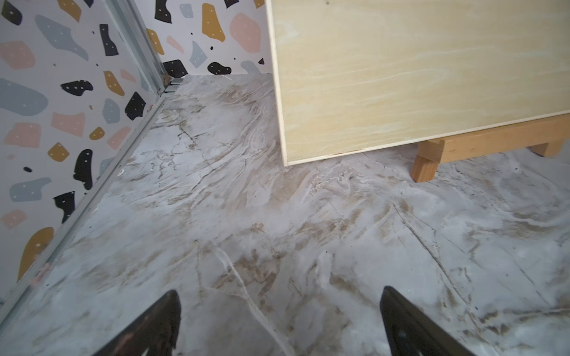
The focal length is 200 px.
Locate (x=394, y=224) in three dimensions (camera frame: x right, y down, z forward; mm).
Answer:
(107, 37, 190)

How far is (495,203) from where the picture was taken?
0.647 ft

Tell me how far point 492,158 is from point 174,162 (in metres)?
0.387

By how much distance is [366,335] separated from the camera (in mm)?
141

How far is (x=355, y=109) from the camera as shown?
0.161 m

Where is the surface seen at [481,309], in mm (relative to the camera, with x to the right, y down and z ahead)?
(147, 87, 146)

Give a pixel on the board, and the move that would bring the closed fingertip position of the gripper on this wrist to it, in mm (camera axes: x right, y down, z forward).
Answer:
[416,77], offset (105, -128, 61)

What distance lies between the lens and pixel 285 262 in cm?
17.4

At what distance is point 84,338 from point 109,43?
403mm

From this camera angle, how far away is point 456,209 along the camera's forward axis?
0.196m

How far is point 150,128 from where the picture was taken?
1.006 feet

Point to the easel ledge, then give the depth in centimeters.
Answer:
(493, 141), 17.6 centimeters

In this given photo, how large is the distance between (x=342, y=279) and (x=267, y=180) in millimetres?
122

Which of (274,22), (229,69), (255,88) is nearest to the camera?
(274,22)

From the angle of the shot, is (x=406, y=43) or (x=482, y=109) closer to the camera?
(x=406, y=43)

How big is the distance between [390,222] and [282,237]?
105 mm

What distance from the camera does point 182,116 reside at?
321 millimetres

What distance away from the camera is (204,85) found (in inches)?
14.96

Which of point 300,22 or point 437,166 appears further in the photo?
point 437,166
